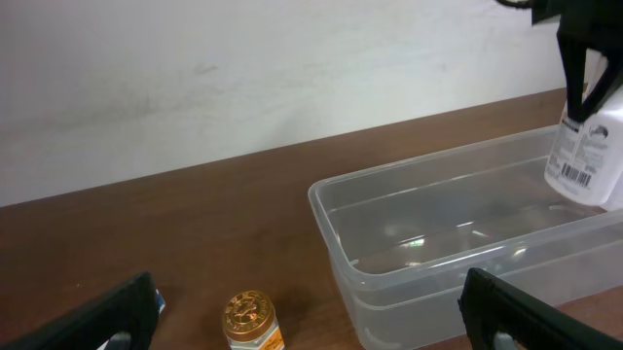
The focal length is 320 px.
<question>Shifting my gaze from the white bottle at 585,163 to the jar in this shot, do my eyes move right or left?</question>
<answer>Left</answer>
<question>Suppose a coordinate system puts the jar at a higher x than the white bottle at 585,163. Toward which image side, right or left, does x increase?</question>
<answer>Left</answer>
